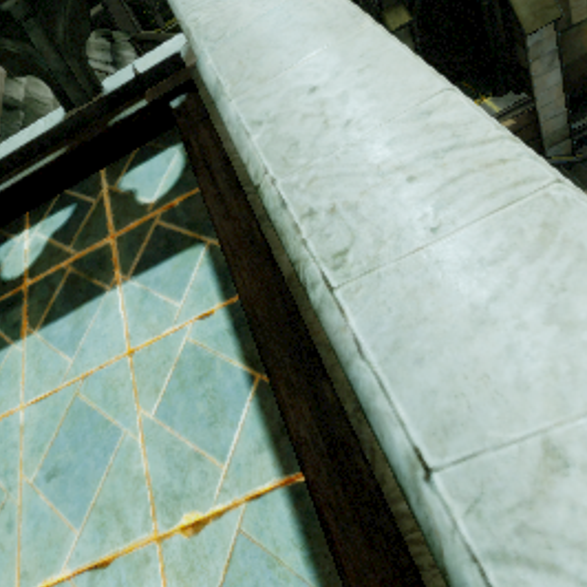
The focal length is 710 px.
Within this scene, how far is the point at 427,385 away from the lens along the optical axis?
0.86 meters

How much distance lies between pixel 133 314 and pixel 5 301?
3.51 feet

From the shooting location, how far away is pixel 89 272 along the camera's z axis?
12.4 feet

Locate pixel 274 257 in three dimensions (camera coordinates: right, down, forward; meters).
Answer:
(-0.09, -0.13, 2.74)

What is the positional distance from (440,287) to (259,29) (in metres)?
1.06

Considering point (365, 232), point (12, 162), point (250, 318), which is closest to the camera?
point (365, 232)

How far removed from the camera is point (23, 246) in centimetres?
432

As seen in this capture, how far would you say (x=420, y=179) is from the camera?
1.13 meters

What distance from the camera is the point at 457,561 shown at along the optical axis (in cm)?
71

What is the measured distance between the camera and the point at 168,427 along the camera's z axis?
9.05 ft

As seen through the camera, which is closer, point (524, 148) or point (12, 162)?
point (524, 148)

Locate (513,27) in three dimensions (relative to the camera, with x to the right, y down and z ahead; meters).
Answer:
(5.40, -6.75, 20.22)

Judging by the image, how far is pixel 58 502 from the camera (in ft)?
8.80

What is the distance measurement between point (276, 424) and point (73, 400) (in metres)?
1.06

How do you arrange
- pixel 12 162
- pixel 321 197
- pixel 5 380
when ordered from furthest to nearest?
pixel 12 162 → pixel 5 380 → pixel 321 197

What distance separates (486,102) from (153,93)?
743 inches

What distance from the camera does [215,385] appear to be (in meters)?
2.83

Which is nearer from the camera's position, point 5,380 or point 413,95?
point 413,95

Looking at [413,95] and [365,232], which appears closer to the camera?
[365,232]

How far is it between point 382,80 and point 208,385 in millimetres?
1731

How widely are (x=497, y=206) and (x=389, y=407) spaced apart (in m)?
0.34

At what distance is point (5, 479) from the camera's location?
2.88 m

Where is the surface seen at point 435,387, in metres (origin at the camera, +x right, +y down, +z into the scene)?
(0.16, 0.11, 0.85)
